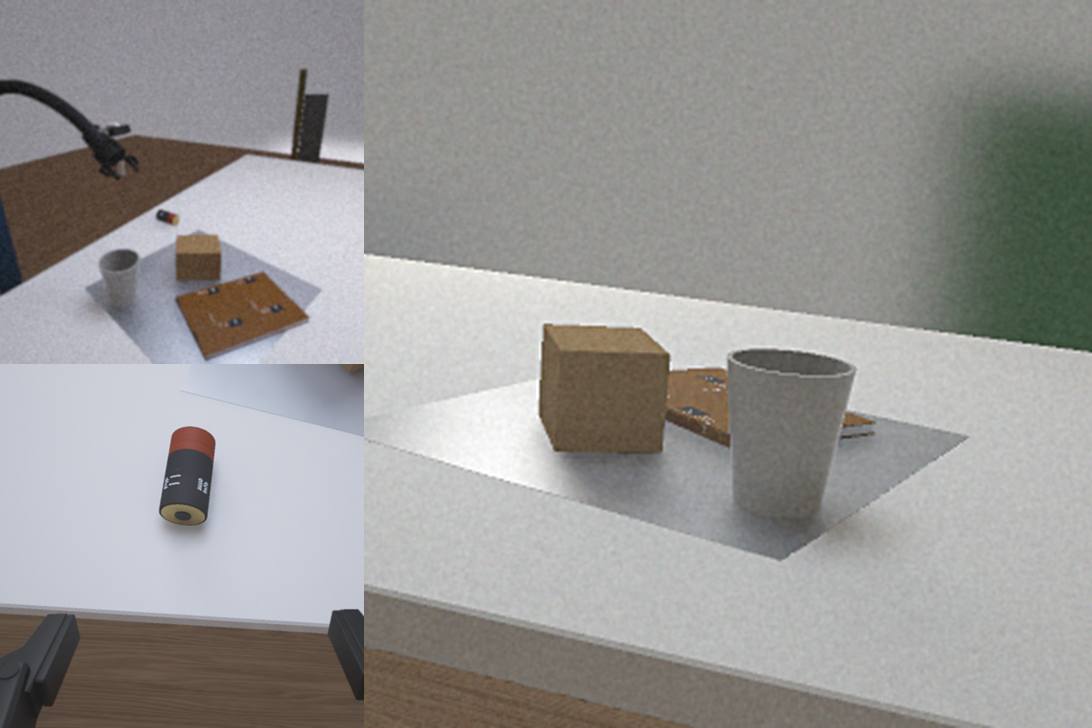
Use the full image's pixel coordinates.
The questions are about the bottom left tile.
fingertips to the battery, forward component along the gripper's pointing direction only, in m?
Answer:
around 0.144 m
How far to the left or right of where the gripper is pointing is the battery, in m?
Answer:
0.009 m left
